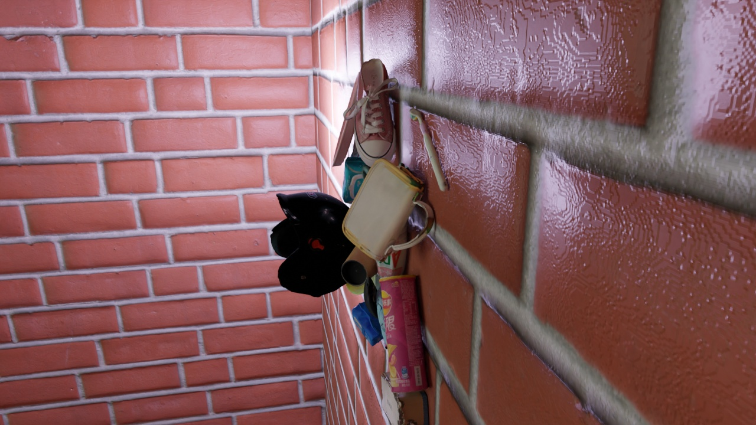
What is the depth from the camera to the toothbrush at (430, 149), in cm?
87.5
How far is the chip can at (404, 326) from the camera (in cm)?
101.7
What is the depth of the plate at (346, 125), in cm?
127.2
